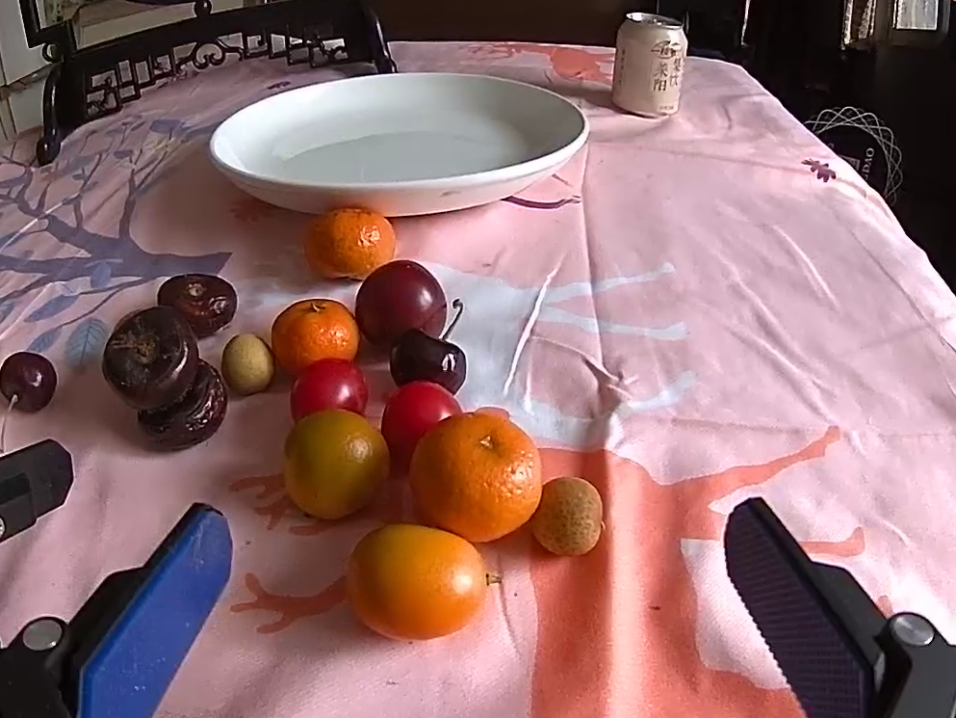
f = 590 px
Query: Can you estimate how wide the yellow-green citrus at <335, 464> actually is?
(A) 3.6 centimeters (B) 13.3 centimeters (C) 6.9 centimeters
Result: (A)
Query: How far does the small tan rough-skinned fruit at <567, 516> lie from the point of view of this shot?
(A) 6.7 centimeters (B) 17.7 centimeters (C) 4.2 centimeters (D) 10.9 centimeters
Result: (B)
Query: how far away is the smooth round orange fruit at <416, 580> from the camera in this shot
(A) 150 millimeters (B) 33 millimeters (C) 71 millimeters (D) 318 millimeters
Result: (A)
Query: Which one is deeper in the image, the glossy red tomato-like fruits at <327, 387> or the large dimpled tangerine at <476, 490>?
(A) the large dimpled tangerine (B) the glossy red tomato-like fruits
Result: (B)
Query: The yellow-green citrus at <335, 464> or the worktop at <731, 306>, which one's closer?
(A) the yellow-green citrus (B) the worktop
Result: (A)
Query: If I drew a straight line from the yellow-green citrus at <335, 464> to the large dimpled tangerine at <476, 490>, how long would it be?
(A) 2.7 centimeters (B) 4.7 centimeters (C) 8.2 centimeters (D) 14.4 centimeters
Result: (B)
